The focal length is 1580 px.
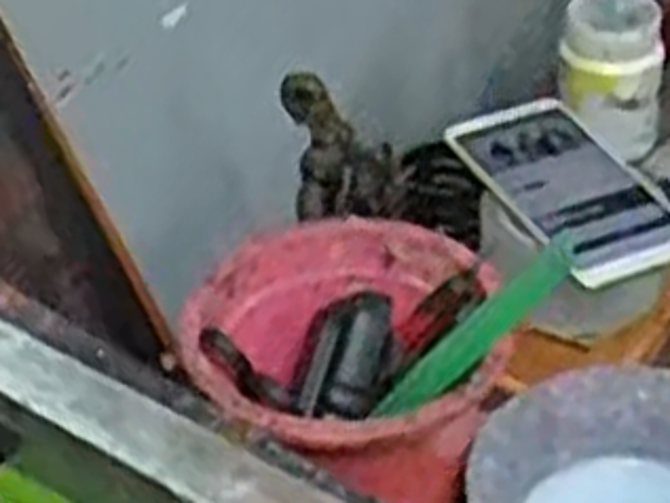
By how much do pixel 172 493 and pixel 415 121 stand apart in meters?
0.682

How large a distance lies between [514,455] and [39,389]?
0.284m

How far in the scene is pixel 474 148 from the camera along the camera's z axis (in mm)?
884

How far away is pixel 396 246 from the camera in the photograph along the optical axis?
791 millimetres

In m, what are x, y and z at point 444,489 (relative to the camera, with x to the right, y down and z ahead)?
(0.050, 0.109, 0.719)

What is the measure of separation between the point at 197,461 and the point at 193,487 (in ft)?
0.043

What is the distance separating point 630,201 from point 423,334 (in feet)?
0.520

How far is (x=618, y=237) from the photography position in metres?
0.806

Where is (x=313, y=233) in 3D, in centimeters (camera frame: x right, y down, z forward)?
(-1.0, -0.9, 79.2)

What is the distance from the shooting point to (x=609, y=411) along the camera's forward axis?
2.617ft

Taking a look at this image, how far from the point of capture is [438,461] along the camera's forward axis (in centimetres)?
71.5

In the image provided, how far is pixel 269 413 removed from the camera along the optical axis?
0.683m

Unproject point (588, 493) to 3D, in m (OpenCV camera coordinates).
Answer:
(0.127, 0.121, 0.777)

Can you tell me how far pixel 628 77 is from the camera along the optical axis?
3.337ft

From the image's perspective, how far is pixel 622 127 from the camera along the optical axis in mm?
1062

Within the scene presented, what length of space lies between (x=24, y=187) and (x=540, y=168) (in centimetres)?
27.6

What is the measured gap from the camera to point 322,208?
82.2 centimetres
